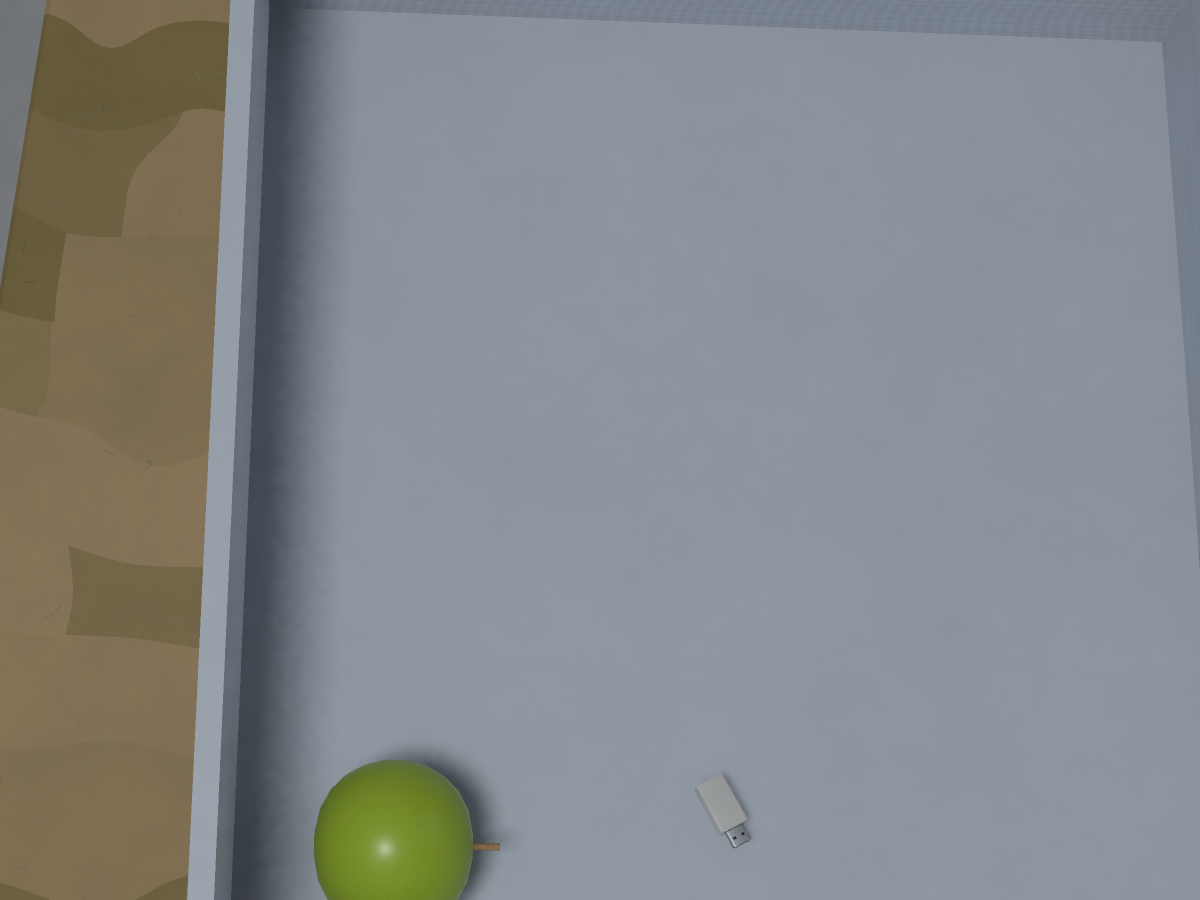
From the lens, the plug @ (724,810) is about 108.7 centimeters away.
From where the picture was taken, the spot at pixel (463,320) is about 115.2 centimeters away.
The spot at pixel (289,527) appears at a camera distance of 111.8 centimeters.
The straight-line distance between the spot at pixel (788,421) and the plug @ (724,810) is 16.5 centimeters.
The distance from the camera to the spot at pixel (42,842) is 107.2 centimeters.
The spot at pixel (465,23) is at a depth of 119.6 centimeters.
